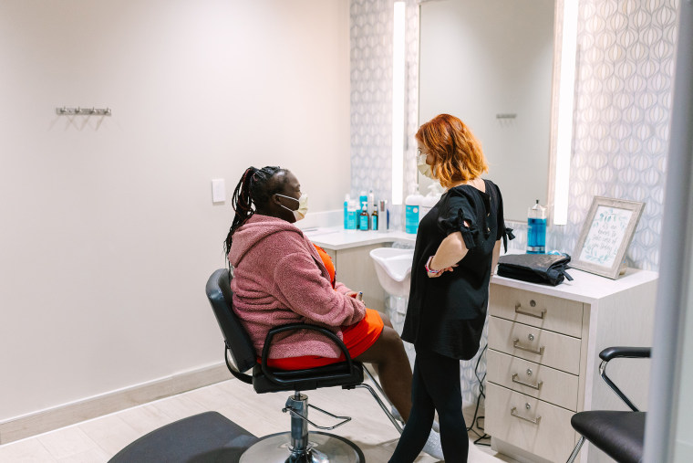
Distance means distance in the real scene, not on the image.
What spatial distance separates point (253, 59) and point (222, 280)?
1.45m

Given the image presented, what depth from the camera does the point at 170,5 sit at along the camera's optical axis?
2.64m

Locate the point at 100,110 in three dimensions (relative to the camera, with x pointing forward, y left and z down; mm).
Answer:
(2480, 1042, -514)

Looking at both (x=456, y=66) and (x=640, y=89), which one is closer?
(x=640, y=89)

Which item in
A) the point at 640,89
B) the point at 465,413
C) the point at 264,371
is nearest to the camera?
the point at 264,371

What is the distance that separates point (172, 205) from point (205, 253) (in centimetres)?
30

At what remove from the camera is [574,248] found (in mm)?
2338

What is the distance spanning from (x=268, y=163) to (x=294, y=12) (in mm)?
801

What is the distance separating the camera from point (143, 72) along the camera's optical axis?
2594mm

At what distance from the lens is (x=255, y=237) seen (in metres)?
1.82

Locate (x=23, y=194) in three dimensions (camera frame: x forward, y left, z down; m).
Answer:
(2.33, 1.29, -0.15)

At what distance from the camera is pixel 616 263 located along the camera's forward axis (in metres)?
2.09

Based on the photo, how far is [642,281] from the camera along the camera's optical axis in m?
2.06

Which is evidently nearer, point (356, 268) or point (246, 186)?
point (246, 186)

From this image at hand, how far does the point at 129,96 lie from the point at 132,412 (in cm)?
142

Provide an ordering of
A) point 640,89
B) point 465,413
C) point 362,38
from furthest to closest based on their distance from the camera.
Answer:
point 362,38, point 465,413, point 640,89

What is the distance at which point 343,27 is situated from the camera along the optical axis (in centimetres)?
328

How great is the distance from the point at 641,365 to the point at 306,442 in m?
1.24

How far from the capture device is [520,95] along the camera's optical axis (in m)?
2.51

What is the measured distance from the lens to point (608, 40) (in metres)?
2.17

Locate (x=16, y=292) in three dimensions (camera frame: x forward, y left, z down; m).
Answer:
(2.36, 1.33, 0.25)

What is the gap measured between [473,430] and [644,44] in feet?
5.48

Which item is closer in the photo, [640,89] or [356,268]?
[640,89]
